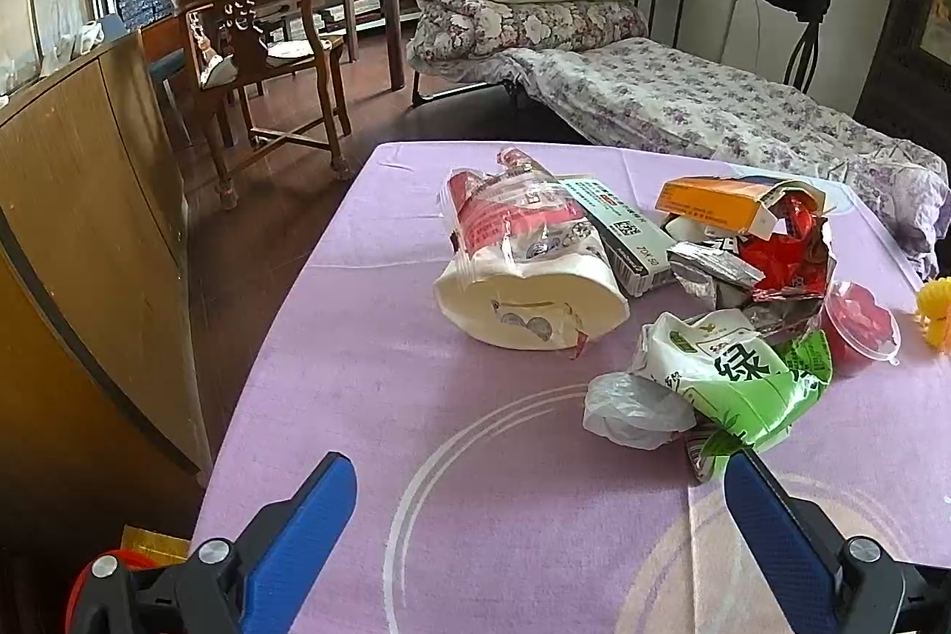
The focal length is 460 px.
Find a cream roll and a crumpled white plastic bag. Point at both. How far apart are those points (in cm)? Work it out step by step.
Cream roll: at (527, 275), depth ~ 19.3 cm
Crumpled white plastic bag: at (633, 407), depth ~ 16.5 cm
Difference across the image ~ 6.6 cm
Depth difference = 19.3 - 16.5 = 2.8 cm
Straight-line distance = sqrt(difference across the image**2 + depth difference**2) = sqrt(6.6**2 + 2.8**2) = 7.2 cm
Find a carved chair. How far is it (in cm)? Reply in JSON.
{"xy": [261, 54], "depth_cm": 89.5}
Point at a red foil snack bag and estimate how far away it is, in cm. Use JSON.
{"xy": [785, 261], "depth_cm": 21.1}
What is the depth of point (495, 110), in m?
1.669
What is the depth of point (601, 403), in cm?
17.0
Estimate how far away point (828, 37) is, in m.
1.122
